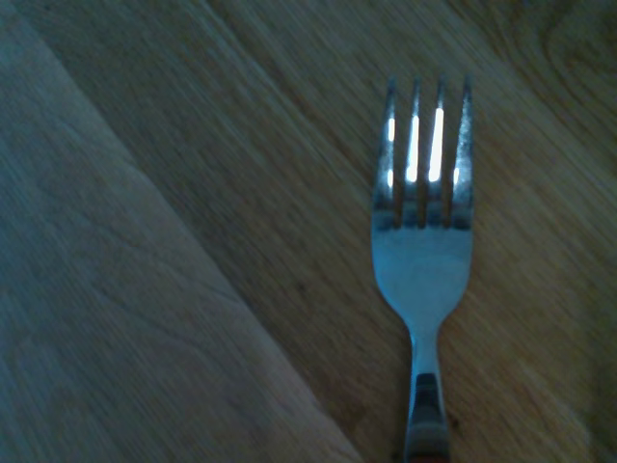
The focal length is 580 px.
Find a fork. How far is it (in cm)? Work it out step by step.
Position in the image: (420, 256)
Opposite edges: (374, 268), (468, 270)
Size in the image = sqrt((468 - 374)**2 + (270 - 268)**2) = 94 px
Physical size ~ 2.5 cm
Distance from the camera = focal length * physical size / size in the image = 580 * 2.5 / 94 = 15.4 cm
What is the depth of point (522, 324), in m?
0.158
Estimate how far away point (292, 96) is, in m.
0.175
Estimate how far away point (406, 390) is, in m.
0.158
